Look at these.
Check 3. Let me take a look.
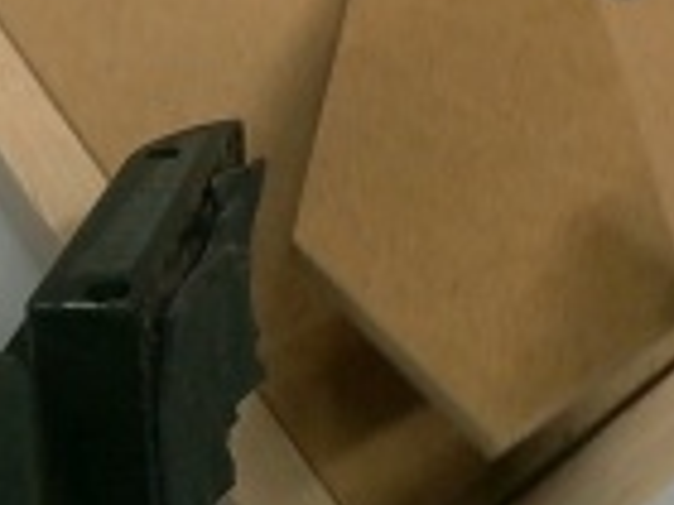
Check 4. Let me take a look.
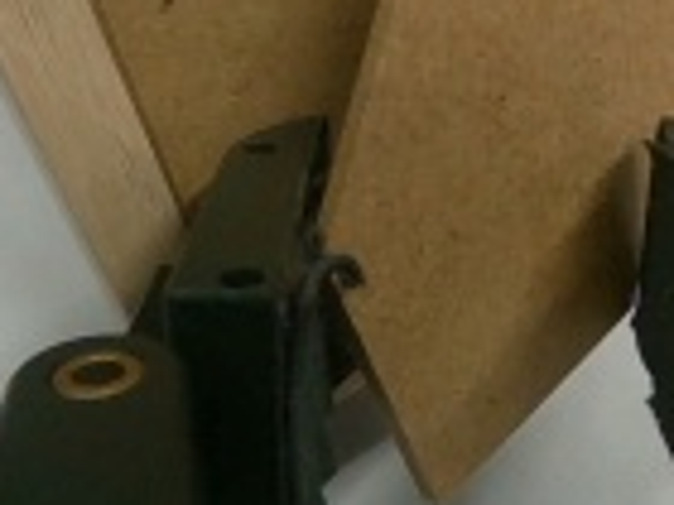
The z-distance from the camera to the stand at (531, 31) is 9.2 centimeters.
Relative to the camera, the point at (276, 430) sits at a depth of 7.6 centimeters.
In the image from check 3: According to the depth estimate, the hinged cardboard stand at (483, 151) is 12.1 centimeters from the camera.
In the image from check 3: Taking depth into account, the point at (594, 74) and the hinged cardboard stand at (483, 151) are 2.3 centimeters apart.
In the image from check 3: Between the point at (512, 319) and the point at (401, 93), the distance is 3.4 centimeters.
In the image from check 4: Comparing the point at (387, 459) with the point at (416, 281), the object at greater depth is the point at (387, 459).
